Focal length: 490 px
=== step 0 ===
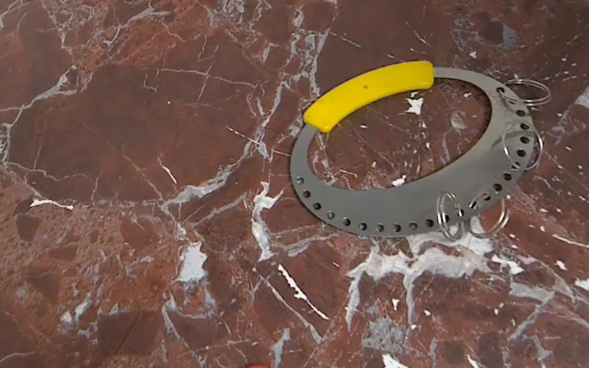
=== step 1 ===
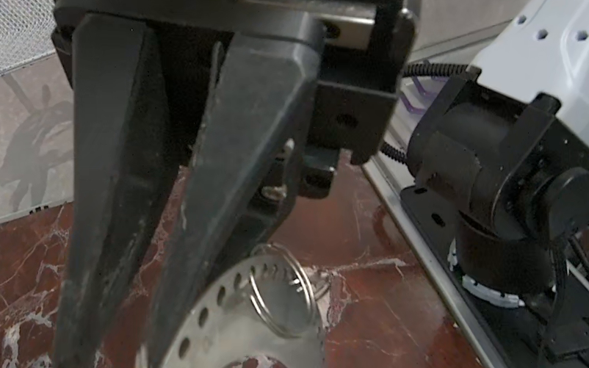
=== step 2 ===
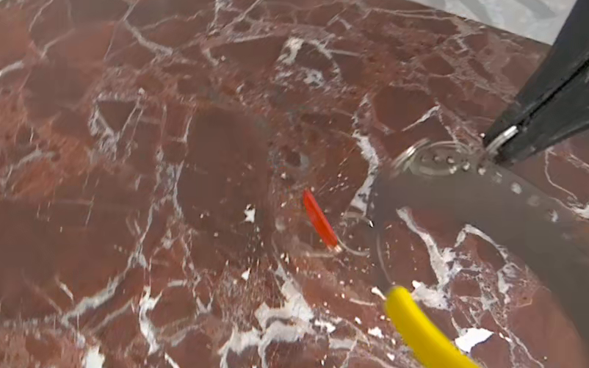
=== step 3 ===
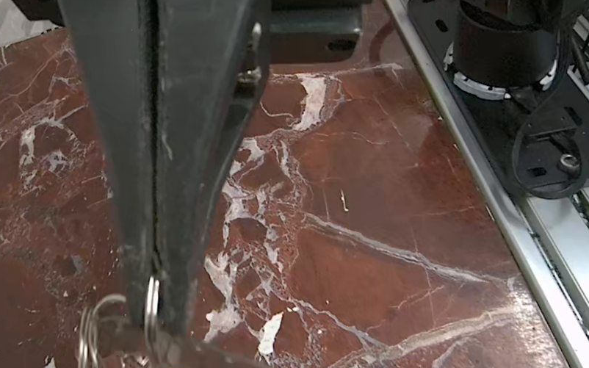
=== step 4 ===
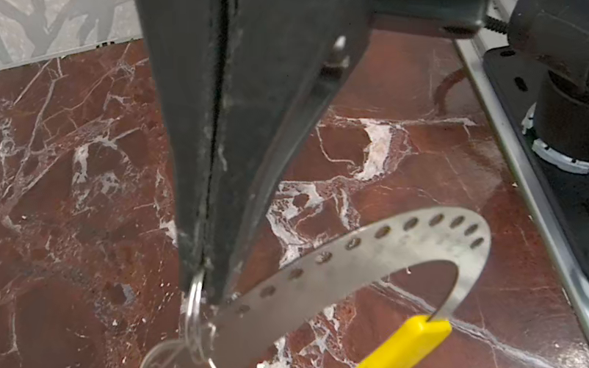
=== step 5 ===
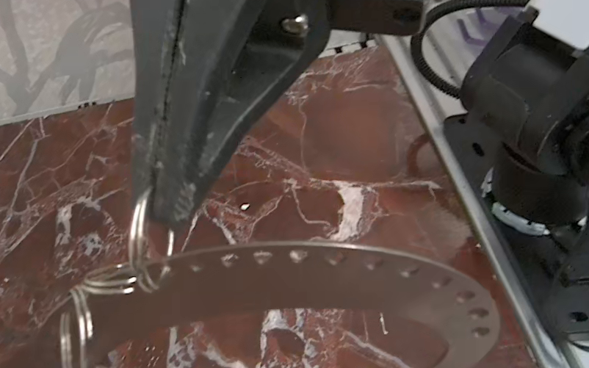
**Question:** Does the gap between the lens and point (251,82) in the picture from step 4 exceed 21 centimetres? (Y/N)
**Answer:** N

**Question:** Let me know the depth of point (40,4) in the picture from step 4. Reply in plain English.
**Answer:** Point (40,4) in the picture from step 4 has a depth from the camera of 62.1 centimetres.

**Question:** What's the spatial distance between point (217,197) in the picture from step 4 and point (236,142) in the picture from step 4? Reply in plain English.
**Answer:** In the real scene, point (217,197) in the picture from step 4 and point (236,142) in the picture from step 4 are separated by 1.3 centimetres, point to point.

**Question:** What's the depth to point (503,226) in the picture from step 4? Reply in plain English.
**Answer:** By my estimate, point (503,226) in the picture from step 4 is 40.8 centimetres from the camera.

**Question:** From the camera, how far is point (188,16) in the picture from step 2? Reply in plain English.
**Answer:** The distance from the camera to point (188,16) in the picture from step 2 is 55.8 centimetres.

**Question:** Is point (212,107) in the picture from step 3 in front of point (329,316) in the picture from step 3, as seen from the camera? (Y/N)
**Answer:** Y

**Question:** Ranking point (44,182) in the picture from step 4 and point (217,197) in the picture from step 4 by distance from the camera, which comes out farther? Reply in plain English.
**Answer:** Depth comparison of point (44,182) in the picture from step 4 and point (217,197) in the picture from step 4: the farther is point (44,182) in the picture from step 4.

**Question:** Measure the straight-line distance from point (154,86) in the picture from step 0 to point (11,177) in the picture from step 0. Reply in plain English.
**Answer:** The 3D distance between point (154,86) in the picture from step 0 and point (11,177) in the picture from step 0 comes to 10.7 centimetres.

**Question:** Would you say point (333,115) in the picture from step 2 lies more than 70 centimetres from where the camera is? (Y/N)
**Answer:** N

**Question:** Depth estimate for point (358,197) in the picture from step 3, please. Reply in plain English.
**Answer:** In camera coordinates, point (358,197) in the picture from step 3 has a depth of 38.9 centimetres.

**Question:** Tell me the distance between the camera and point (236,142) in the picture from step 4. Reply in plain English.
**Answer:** From the lens, point (236,142) in the picture from step 4 is about 10.3 centimetres away.

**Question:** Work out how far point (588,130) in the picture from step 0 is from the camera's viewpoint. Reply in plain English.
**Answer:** The distance from the camera to point (588,130) in the picture from step 0 comes out to 32.1 centimetres.

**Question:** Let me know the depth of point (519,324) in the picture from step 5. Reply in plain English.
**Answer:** The depth of point (519,324) in the picture from step 5 is 40.9 centimetres.

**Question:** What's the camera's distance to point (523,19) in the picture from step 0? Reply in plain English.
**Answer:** Point (523,19) in the picture from step 0 is at a depth of 35.3 centimetres.

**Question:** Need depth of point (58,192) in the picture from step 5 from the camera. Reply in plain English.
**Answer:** Relative to the camera, point (58,192) in the picture from step 5 sits at a depth of 52.2 centimetres.

